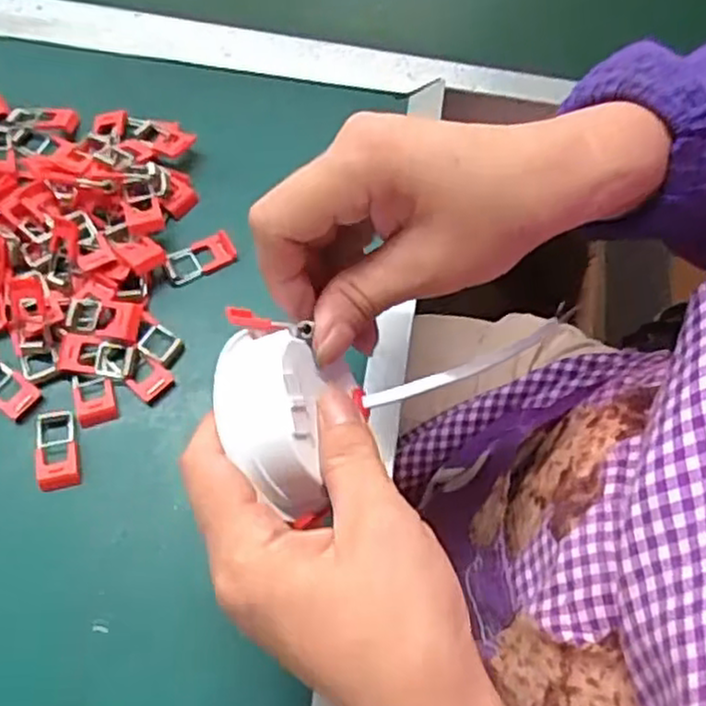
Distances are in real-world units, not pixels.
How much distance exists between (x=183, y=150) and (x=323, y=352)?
0.204m

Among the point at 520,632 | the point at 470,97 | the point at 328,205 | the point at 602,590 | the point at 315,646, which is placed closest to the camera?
the point at 315,646

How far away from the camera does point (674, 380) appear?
28.1 cm

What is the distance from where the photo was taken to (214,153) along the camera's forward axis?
413mm

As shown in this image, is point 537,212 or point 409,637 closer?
point 409,637

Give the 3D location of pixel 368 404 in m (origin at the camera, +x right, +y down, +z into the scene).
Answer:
(0.006, 0.020, 0.279)

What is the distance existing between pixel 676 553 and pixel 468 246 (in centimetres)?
13.0

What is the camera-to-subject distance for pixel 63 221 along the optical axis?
14.24 inches

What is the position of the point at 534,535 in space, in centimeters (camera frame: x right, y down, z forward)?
(9.1, 9.1, 36.2)

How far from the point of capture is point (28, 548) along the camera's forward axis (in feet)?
1.035

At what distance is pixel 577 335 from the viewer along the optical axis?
55.2cm

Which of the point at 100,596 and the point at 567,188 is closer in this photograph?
the point at 567,188

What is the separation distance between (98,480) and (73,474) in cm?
1.2

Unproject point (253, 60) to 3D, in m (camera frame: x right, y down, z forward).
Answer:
(-0.061, -0.179, 0.443)

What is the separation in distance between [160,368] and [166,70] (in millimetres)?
198

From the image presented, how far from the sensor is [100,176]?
1.234 feet

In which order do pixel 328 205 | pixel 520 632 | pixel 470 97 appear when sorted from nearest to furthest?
pixel 328 205 < pixel 520 632 < pixel 470 97

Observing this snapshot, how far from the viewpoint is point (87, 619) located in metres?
0.306

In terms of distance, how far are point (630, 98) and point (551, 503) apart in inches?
7.47

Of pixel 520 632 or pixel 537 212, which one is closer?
pixel 537 212

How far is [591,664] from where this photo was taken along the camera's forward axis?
0.985ft

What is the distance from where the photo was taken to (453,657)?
208 mm

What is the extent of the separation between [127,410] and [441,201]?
18.9 cm
